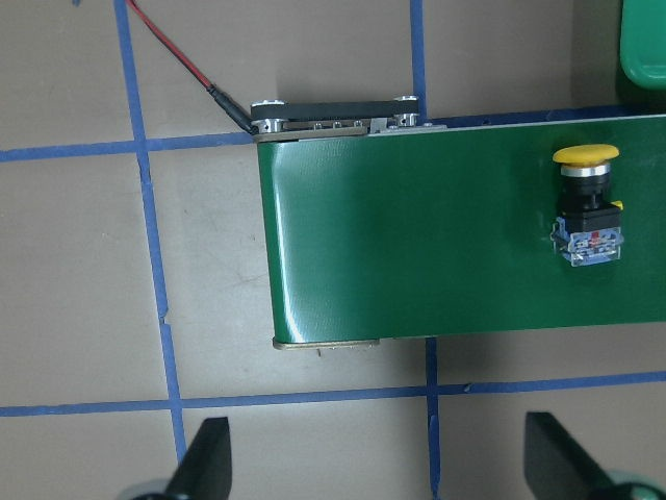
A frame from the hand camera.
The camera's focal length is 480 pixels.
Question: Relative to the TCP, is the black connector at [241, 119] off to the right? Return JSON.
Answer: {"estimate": false}

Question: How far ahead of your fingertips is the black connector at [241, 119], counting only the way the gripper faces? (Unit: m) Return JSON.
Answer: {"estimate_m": 0.256}

